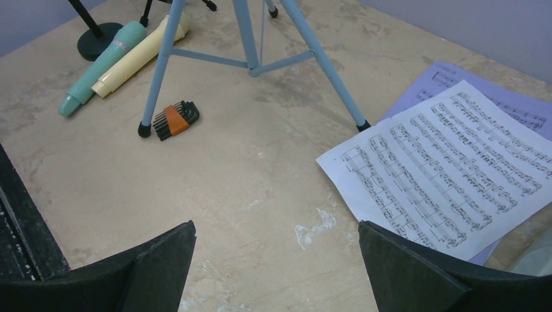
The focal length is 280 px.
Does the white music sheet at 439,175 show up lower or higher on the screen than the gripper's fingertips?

Higher.

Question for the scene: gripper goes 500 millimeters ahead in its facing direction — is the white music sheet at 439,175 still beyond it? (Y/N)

N

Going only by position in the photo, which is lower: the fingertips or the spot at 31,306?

The spot at 31,306.

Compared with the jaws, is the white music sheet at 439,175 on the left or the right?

Right.

